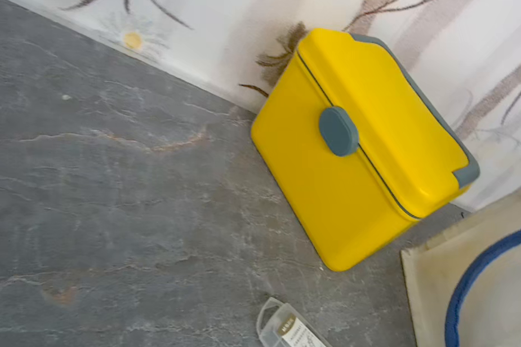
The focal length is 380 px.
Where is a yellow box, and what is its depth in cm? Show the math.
Position in the image: (365, 156)
Opposite edges: (294, 55), (409, 226)
Span in the image = sqrt((409 - 294)**2 + (226 - 55)**2) = 206 px
Real span ~ 19.6 cm
Depth = focal length * real span / span in the image = 380 * 19.6 / 206 = 36.2 cm
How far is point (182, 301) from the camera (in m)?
0.307
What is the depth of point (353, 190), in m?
0.367
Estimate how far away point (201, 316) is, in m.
0.309
